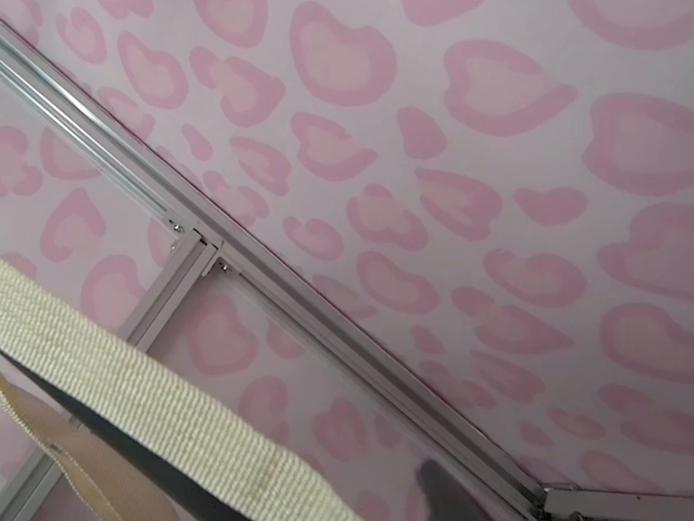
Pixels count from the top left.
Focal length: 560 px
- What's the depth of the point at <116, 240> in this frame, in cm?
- I'd estimate 51.0 centimetres.
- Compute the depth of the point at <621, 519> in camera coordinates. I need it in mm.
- Close to 538 millimetres.
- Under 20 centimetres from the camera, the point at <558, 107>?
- no
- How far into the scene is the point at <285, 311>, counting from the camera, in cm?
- Estimated at 53.7 centimetres.
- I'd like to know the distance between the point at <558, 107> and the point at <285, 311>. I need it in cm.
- Just about 29.9 centimetres.
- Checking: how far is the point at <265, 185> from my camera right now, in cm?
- 46.1 centimetres from the camera.
